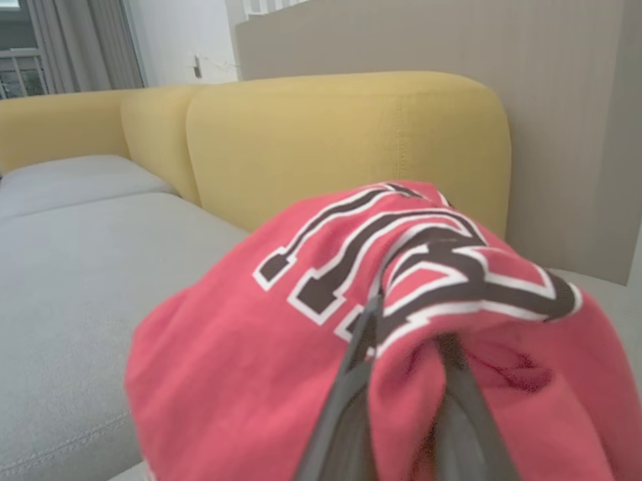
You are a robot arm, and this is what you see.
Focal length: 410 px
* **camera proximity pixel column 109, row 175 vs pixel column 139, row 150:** Pixel column 109, row 175
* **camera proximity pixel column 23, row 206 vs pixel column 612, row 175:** Pixel column 612, row 175
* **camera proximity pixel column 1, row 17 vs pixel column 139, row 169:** Pixel column 139, row 169
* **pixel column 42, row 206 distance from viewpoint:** 1.44 m
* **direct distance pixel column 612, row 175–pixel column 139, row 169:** 1.84 m
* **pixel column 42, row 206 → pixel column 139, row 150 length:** 0.86 m
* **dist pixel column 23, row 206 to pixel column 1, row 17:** 2.49 m
